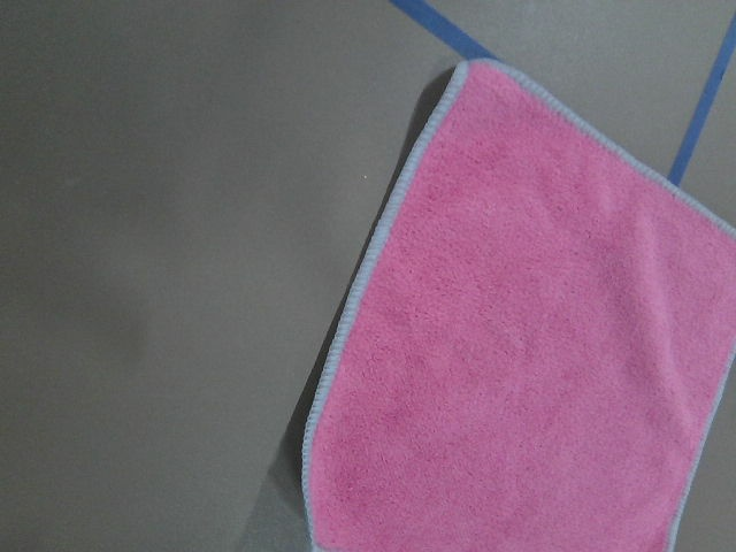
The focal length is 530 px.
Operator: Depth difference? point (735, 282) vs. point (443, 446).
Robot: 61 mm
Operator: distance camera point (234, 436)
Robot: 219 mm
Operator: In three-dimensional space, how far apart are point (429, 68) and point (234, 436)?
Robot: 178 mm
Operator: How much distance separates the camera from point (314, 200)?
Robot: 222 mm
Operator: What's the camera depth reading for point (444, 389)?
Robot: 249 mm
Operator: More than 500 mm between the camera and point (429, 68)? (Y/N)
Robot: N
